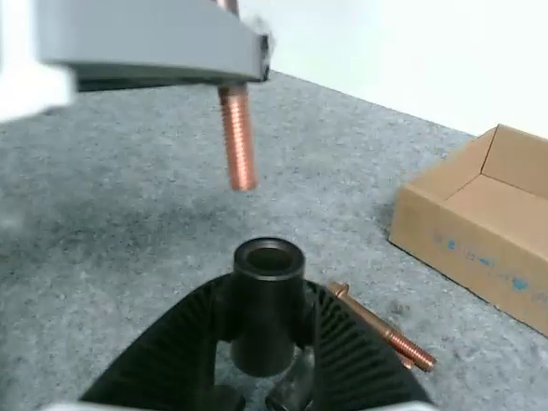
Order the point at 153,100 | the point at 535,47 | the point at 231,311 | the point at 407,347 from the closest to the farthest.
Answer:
the point at 231,311 < the point at 407,347 < the point at 535,47 < the point at 153,100

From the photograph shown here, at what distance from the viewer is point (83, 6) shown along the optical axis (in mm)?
67

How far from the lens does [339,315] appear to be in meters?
0.107

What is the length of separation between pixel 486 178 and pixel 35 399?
0.368 metres

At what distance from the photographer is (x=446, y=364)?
22.9 cm

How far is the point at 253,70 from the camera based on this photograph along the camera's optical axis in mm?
111

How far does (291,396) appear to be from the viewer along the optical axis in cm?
20.4

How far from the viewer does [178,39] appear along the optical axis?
8.4cm

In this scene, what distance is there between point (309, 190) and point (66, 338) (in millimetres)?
213

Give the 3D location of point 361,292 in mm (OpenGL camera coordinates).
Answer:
(57, -57, -272)

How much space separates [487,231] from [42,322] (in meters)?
0.269

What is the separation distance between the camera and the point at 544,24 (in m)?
0.364

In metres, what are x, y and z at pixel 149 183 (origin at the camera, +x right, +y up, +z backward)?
(-0.110, 0.019, -0.376)

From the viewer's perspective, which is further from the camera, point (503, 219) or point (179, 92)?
point (179, 92)

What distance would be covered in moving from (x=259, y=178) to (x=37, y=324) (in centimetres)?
20.4

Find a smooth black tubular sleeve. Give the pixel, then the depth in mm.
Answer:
(266, 289), 105 mm

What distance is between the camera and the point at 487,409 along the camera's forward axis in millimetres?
209

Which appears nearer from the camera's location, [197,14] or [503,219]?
[197,14]
